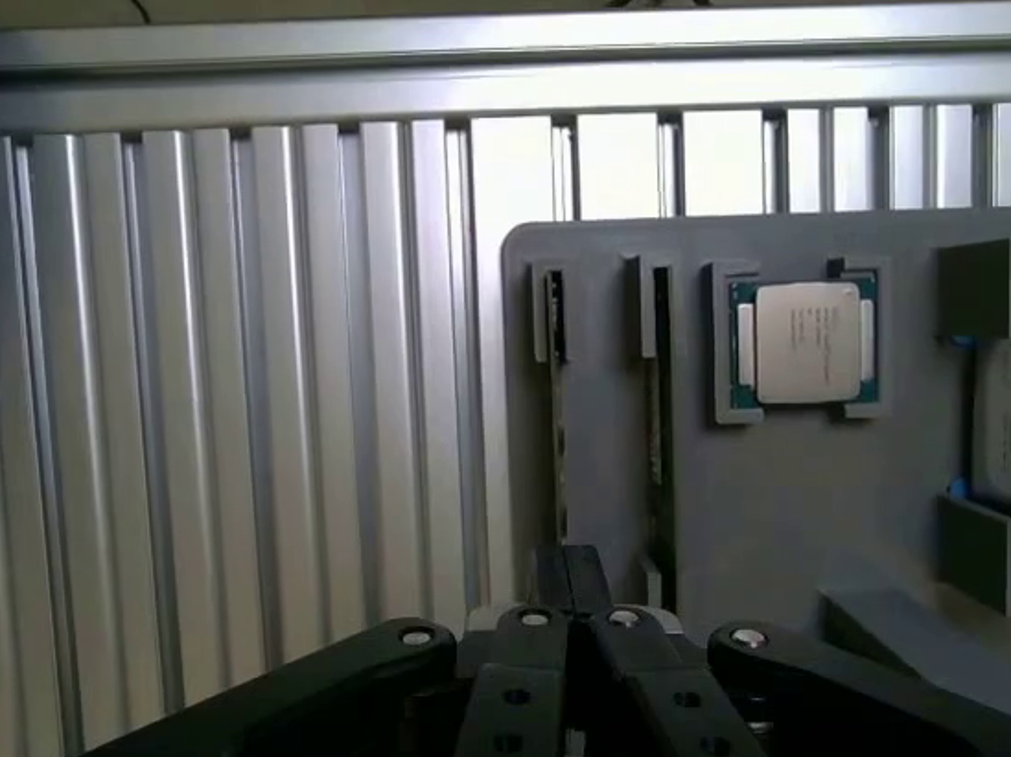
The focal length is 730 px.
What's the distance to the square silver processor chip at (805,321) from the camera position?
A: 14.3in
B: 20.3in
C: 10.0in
C
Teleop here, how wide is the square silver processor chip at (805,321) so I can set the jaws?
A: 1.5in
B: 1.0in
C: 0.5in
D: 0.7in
A
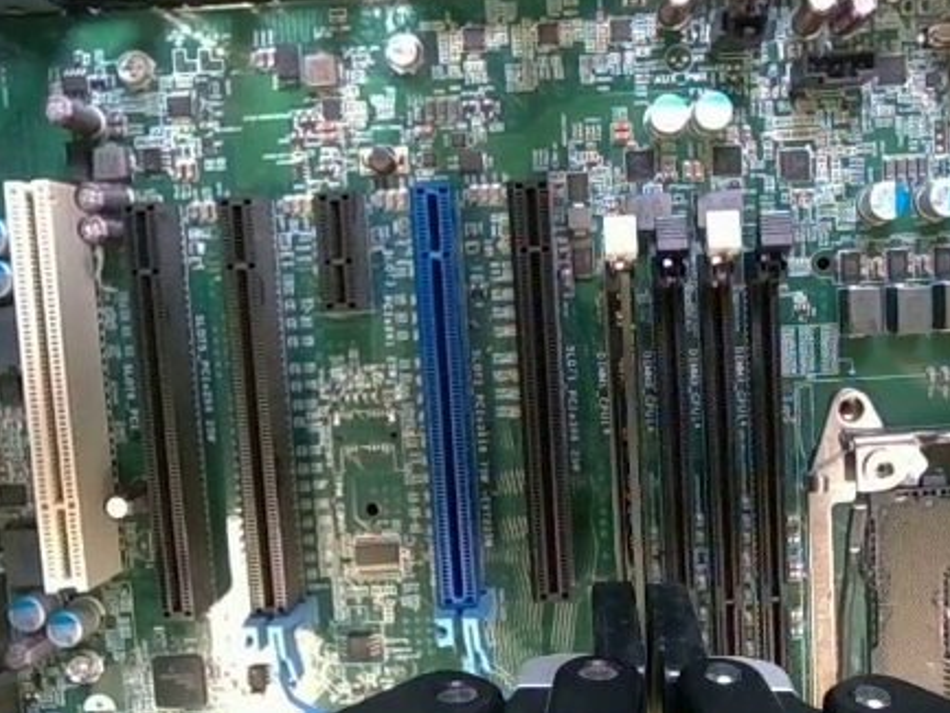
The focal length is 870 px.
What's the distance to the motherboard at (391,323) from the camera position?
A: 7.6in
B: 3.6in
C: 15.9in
A
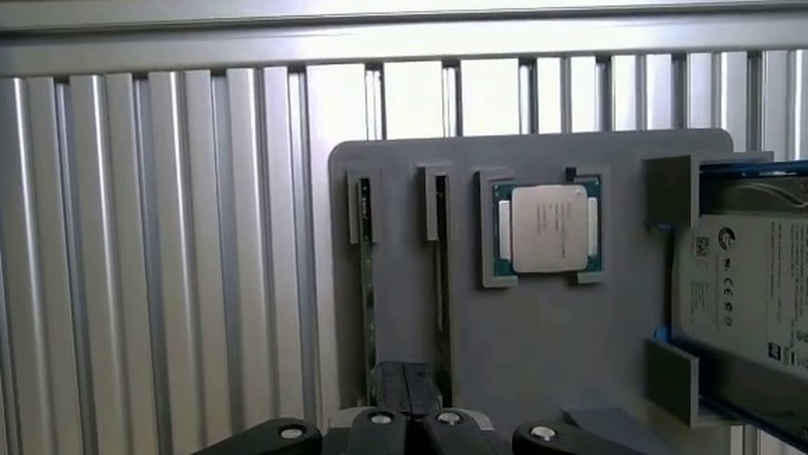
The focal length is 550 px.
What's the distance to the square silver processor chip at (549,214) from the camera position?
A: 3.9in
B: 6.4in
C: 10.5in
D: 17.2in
C
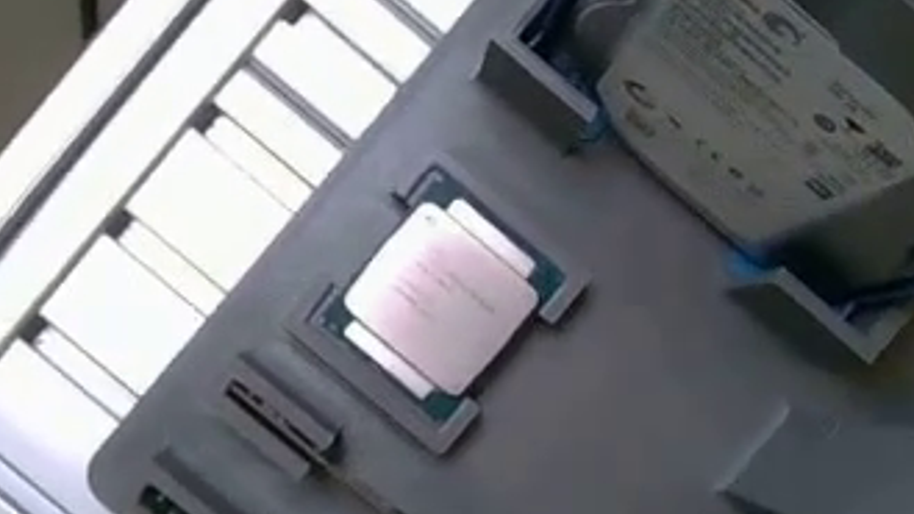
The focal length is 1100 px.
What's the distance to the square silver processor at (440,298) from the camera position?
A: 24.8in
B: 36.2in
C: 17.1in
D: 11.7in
D
